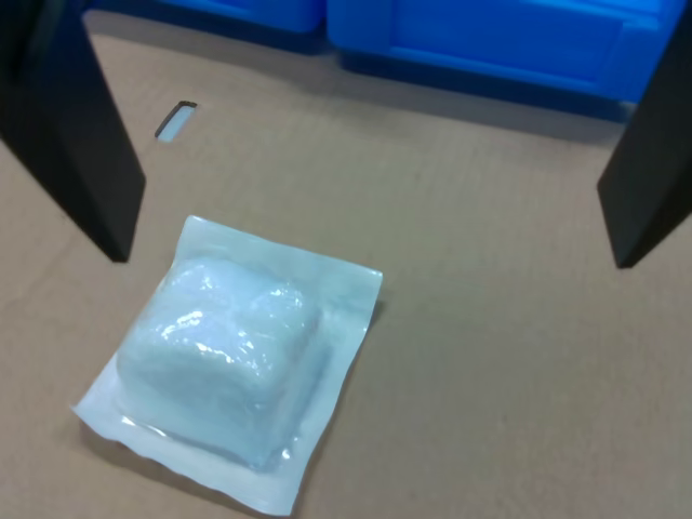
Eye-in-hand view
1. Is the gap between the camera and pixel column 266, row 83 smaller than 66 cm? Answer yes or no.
yes
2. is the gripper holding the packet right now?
no, the packet is just lying on the brown surface.
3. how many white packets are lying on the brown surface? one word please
one
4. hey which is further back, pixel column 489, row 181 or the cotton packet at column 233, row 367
pixel column 489, row 181
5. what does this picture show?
a sealed white packet with a soft-looking bulge lies on a brown surface between two black gripper fingers, with blue plastic bins at the top edge.
